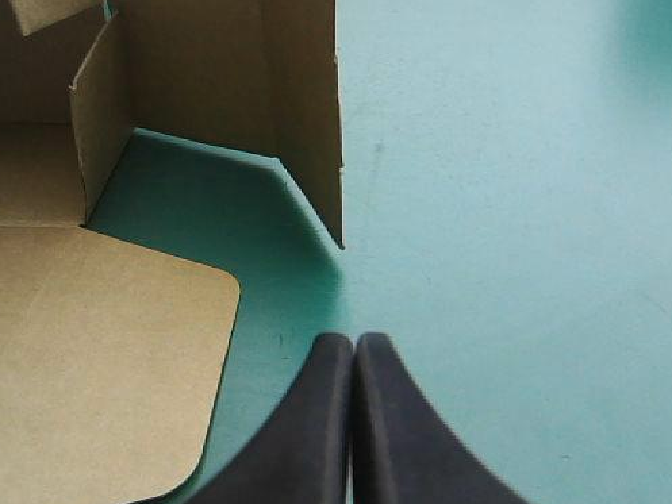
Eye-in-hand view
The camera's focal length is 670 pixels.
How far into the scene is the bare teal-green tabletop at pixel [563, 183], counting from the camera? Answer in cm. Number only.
41.8
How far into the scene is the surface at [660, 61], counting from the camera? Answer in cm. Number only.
53.3
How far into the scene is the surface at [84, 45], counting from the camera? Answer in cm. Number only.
39.6
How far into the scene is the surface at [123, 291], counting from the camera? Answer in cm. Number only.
34.1
